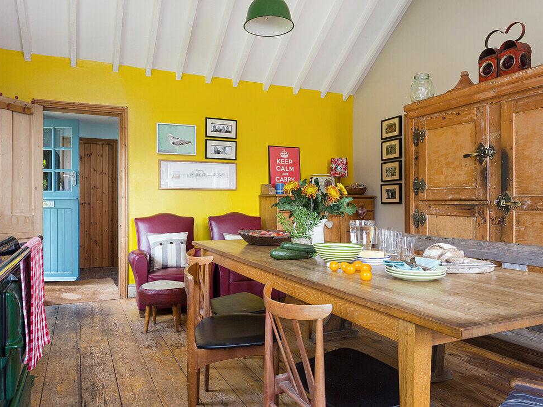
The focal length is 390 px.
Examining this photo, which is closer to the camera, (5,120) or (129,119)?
(5,120)

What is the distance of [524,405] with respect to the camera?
1212 millimetres

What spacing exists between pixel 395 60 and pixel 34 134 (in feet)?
14.0

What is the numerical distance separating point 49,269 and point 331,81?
4614mm

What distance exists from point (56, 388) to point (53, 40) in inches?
135

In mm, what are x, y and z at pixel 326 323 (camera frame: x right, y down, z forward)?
(423, 926, 3043)

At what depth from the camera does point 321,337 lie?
1133 mm

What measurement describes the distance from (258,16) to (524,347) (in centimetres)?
292

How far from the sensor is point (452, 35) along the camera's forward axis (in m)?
4.26

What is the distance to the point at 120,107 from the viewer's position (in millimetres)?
4443

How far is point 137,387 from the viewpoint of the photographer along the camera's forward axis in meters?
2.26

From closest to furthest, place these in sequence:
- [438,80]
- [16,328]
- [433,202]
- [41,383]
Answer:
[16,328], [41,383], [433,202], [438,80]

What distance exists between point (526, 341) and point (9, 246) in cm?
322

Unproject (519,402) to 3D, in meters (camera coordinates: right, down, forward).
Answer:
(0.77, 0.62, 1.23)

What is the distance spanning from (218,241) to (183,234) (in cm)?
137

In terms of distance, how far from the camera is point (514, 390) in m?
1.43

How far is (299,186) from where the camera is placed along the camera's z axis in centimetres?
235

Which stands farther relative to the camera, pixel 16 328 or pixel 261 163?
pixel 261 163

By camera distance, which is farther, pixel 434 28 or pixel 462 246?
pixel 434 28

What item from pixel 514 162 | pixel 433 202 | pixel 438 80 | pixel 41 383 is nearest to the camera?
pixel 41 383

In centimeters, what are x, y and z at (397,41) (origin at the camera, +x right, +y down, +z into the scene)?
(158, -204, 498)

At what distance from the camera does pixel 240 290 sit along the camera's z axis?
3.87 m

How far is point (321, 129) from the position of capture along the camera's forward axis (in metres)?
5.58
